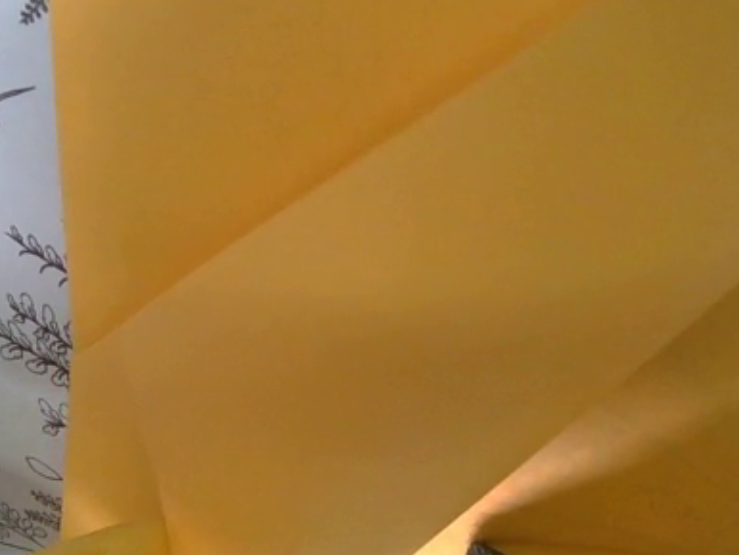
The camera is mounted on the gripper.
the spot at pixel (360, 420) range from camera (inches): 3.0
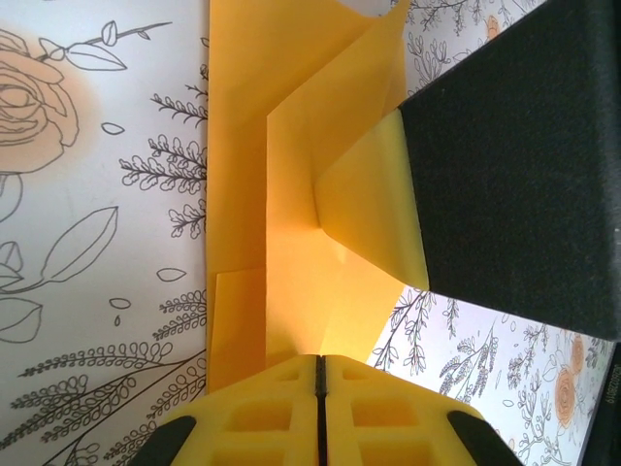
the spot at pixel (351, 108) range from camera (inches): 5.2
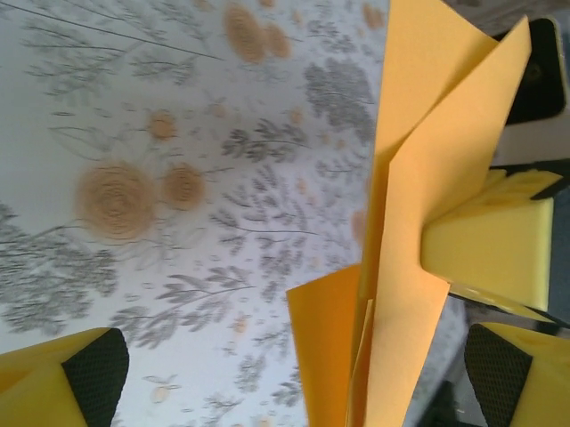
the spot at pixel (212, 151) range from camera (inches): 9.2
